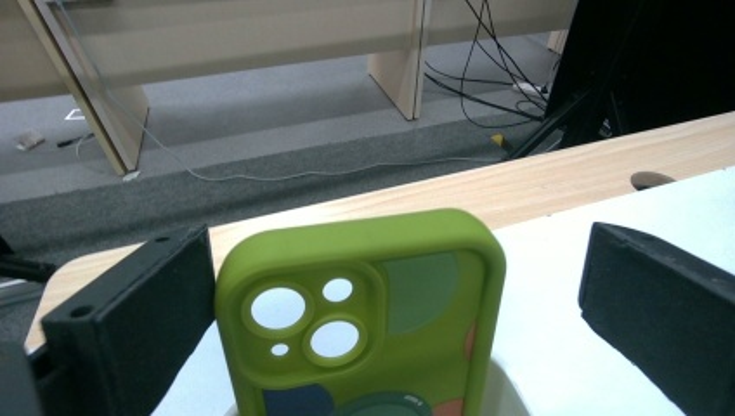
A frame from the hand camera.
<question>Let me know the depth of the spot at 259,54.
(A) 1 ft (B) 10 ft (C) 4 ft (D) 2 ft</question>
<answer>C</answer>
<question>From where this photo was taken, how far away is the spot at 208,33?
(A) 3 ft (B) 4 ft</question>
<answer>B</answer>
<question>need distance the spot at 35,165 to the spot at 208,33
(A) 3 ft (B) 1 ft (C) 2 ft</question>
<answer>A</answer>
<question>Pick the farther one: the spot at 671,300 or the spot at 35,165.
(A) the spot at 35,165 (B) the spot at 671,300</question>
<answer>A</answer>
<question>How far into the scene is the spot at 264,144, counting from the camera?
(A) 11 ft (B) 5 ft</question>
<answer>B</answer>
<question>camera distance: the spot at 600,342 less than the spot at 323,318?
(A) Yes (B) No</question>
<answer>B</answer>
